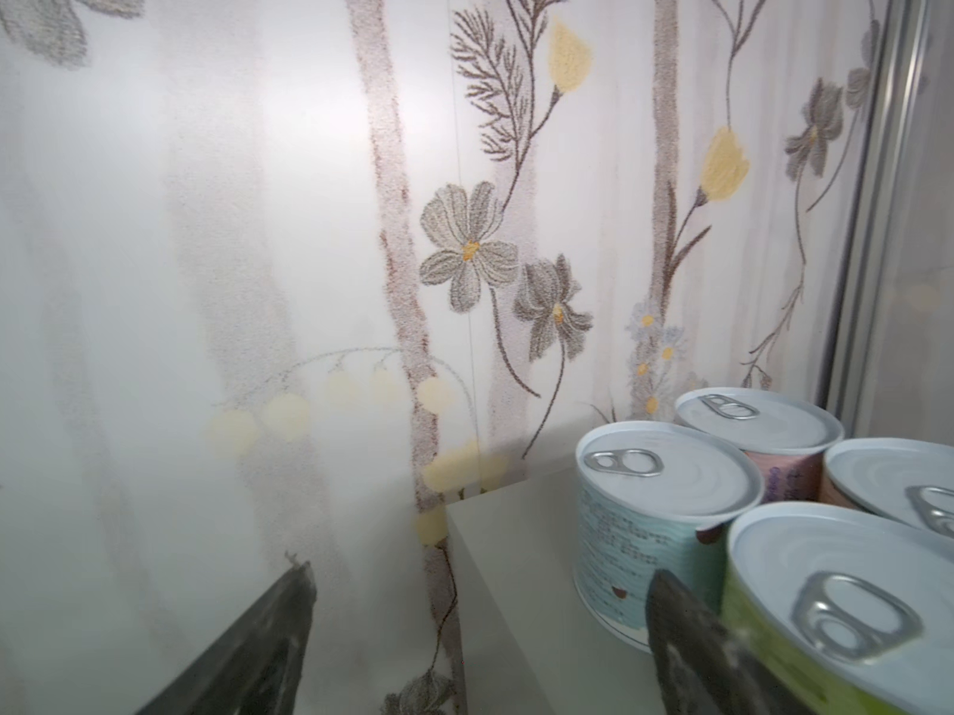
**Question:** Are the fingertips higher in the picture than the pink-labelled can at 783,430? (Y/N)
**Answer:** N

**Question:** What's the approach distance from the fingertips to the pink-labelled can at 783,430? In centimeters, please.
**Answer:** 10.2

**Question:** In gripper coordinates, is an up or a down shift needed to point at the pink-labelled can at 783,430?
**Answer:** down

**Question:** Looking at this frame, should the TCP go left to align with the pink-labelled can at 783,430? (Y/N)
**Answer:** N

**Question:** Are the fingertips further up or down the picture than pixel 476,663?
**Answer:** up

